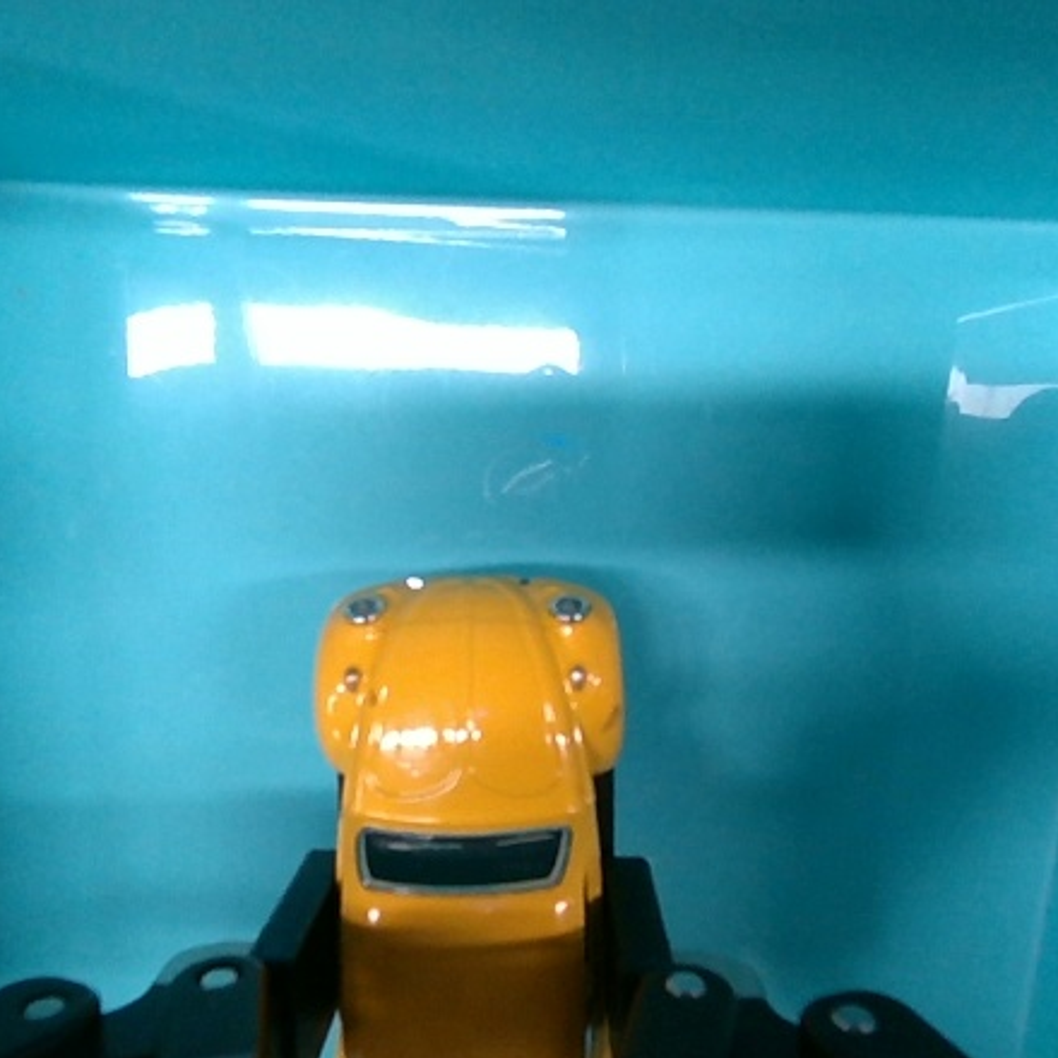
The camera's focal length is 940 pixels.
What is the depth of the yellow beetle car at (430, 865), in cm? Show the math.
Physical span ~ 3.7 cm
Edges: (337, 865), (602, 865)
Apparent span = 602 - 337 = 265 px
Depth = focal length * physical span / apparent span = 940 * 3.7 / 265 = 13.1 cm
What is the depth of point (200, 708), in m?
0.18
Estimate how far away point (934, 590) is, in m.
0.18
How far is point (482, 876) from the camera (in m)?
0.13
